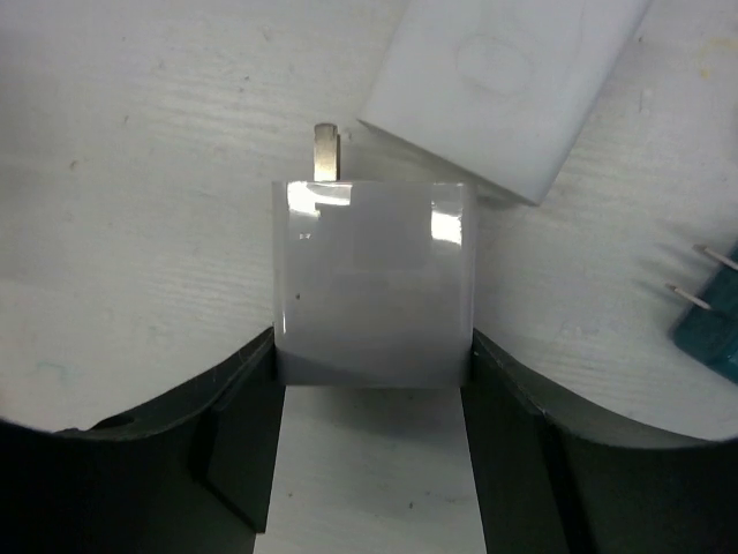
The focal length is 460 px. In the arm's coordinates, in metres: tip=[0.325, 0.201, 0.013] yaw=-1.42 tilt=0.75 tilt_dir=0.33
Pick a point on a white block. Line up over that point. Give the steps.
White block: pixel (502, 81)
Going straight down, the gripper lands at: (374, 338)
Gap right in the picture ≈ 0.036 m
Gap up in the picture ≈ 0.071 m
Picture right, in the arm's axes = (cos(yaw), sin(yaw)) = (cos(-1.42), sin(-1.42)) = (0.150, -0.989)
Picture up, in the arm's axes = (-sin(yaw), cos(yaw)) = (0.989, 0.150)
Move = gap right · picture right + gap up · picture up = 0.036 · (0.150, -0.989) + 0.071 · (0.989, 0.150) = (0.076, -0.025) m
Target = tip + move = (0.325, 0.201) + (0.076, -0.025) = (0.401, 0.176) m
Length of the move = √(0.076² + (-0.025)²) = 0.080 m
Lined up to begin with (within 0.02 m)? 0.080 ≥ 0.02, so no
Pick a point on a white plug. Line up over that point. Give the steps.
White plug: pixel (373, 283)
Going straight down, the gripper lands at: (374, 338)
Gap right in the picture ≈ 0.004 m
Gap up in the picture ≈ 0.022 m
Picture right, in the arm's axes = (cos(yaw), sin(yaw)) = (cos(-1.42), sin(-1.42)) = (0.150, -0.989)
Picture up, in the arm's axes = (-sin(yaw), cos(yaw)) = (0.989, 0.150)
Move = gap right · picture right + gap up · picture up = 0.004 · (0.150, -0.989) + 0.022 · (0.989, 0.150) = (0.022, -0.001) m
Target = tip + move = (0.325, 0.201) + (0.022, -0.001) = (0.347, 0.200) m
Length of the move = √(0.022² + (-0.001)²) = 0.022 m
Lined up to begin with (within 0.02 m)? 0.022 ≥ 0.02, so no
